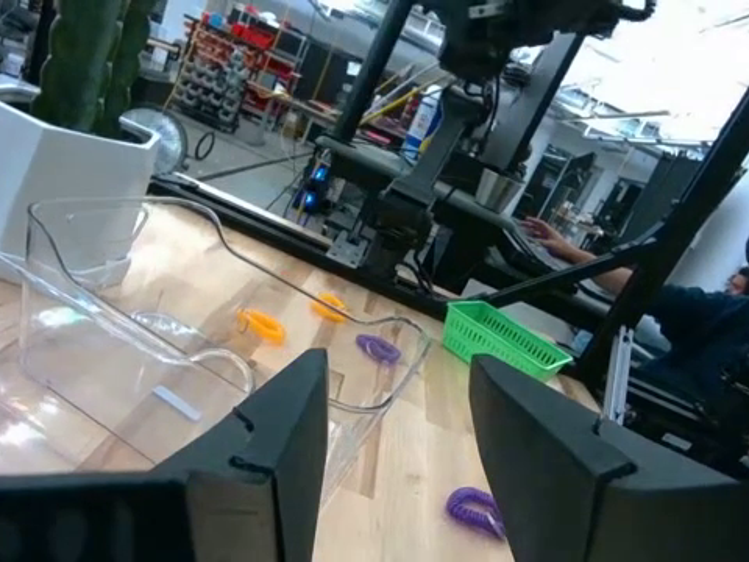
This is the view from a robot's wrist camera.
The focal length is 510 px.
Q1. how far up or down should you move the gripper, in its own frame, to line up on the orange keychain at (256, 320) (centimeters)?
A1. The up/down offset of the orange keychain at (256, 320) from the tool axis, in the end effector's frame, is 12.8 centimeters down.

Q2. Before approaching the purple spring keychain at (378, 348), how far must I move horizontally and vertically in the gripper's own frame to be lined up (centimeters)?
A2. To line the gripper up with the purple spring keychain at (378, 348) in its own frame, it should move 0.7 centimeters to the right and 17.7 centimeters down.

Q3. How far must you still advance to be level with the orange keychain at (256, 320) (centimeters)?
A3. The remaining forward travel before the fingers are even with the orange keychain at (256, 320) is 31.6 centimeters.

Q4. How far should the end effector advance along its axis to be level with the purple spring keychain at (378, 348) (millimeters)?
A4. The forward distance from the fingertips along the gripper's pointing direction to the purple spring keychain at (378, 348) is 358 millimeters.

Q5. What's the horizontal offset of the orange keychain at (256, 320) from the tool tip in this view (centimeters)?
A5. The horizontal offset in the image from the tool tip to the orange keychain at (256, 320) is 10.3 centimeters to the left.

